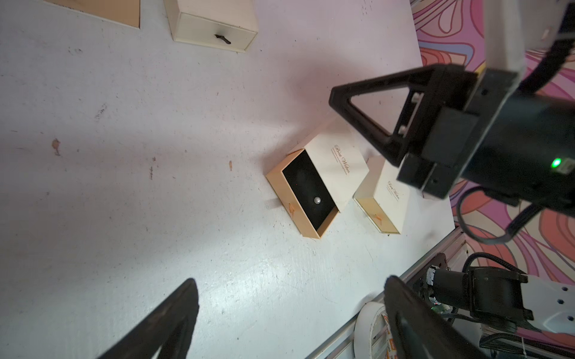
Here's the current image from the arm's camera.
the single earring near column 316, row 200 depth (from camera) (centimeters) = 24.3
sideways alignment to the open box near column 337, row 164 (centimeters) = right: 6.3
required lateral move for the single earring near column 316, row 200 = right
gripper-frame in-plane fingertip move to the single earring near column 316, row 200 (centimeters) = right: 3.4, down: 4.6
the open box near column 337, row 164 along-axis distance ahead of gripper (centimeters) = 17.5
